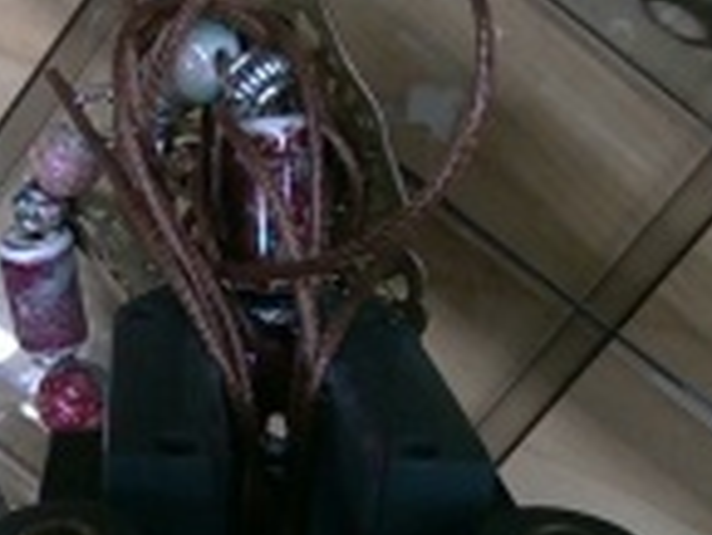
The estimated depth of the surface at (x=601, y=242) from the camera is 14.9 cm.
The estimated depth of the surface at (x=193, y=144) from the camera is 9.5 cm.
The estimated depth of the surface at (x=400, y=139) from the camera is 14.7 cm.
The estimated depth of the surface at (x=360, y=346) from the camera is 9.2 cm.
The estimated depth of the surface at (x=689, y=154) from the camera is 14.9 cm.
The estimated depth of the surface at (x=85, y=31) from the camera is 14.2 cm.
